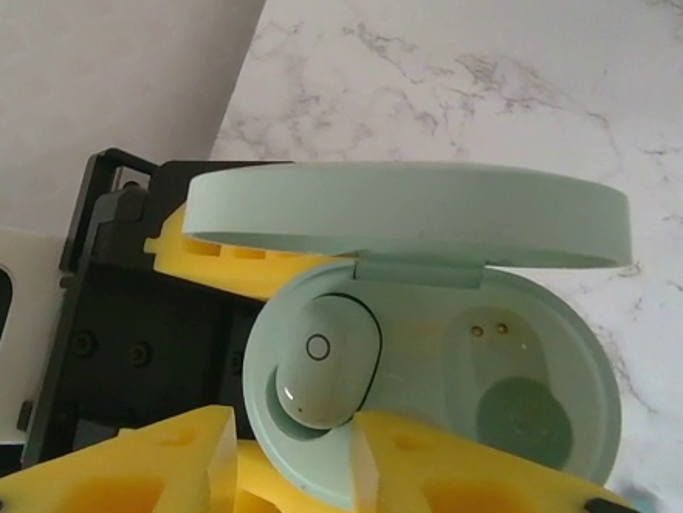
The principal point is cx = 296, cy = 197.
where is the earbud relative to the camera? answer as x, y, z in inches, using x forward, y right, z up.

(3.9, 0.2, -1.1)

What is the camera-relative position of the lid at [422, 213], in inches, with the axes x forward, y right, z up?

(2.7, 0.6, -0.1)

